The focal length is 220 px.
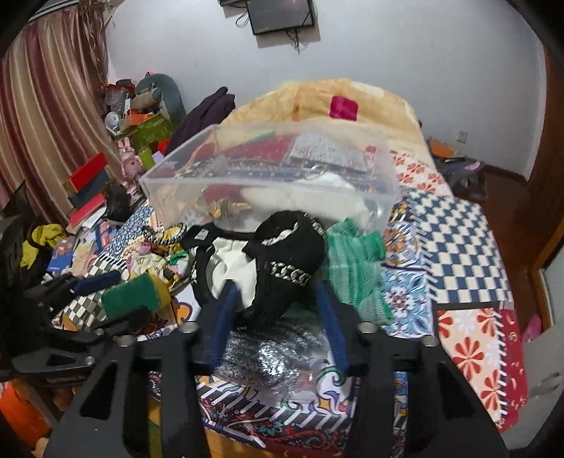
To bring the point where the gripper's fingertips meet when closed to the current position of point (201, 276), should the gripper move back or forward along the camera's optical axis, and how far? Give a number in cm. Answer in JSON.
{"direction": "forward", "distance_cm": 2.7}

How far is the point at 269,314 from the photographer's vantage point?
0.351 feet

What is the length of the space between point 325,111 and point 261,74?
1007mm

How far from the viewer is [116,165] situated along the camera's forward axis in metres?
1.404

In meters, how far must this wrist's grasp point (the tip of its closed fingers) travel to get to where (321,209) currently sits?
0.073

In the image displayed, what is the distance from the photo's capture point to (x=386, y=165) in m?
0.175

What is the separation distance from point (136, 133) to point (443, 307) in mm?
1801

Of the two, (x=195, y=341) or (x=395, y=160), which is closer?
(x=195, y=341)

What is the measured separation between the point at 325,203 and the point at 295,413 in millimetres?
151

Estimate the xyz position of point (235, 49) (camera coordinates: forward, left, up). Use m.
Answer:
(1.090, 0.275, 1.277)

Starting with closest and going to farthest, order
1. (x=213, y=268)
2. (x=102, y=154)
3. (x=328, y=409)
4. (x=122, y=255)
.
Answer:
(x=328, y=409) → (x=213, y=268) → (x=122, y=255) → (x=102, y=154)

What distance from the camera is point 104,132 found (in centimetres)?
126.8

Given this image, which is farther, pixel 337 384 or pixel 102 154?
pixel 102 154

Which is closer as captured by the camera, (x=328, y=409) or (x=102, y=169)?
(x=328, y=409)

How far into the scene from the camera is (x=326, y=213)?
0.538ft

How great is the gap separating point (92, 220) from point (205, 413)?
94.8 cm

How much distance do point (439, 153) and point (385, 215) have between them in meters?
1.287

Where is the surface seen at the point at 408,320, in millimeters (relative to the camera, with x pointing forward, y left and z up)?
(142, -107, -70)

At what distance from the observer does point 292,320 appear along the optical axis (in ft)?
0.447

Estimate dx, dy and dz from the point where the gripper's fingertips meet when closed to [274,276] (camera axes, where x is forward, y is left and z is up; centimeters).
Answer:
(-2.1, 0.2, 1.5)

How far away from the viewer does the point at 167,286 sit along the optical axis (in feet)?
0.591

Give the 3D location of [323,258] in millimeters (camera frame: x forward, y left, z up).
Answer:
(123, -27, -14)

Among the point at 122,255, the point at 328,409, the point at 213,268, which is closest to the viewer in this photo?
the point at 328,409

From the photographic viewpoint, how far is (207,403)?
11.3cm

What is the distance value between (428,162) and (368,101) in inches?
10.88

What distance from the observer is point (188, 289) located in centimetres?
19.0

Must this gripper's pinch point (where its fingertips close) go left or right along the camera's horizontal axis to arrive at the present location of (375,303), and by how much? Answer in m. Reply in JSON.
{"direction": "right", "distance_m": 0.058}
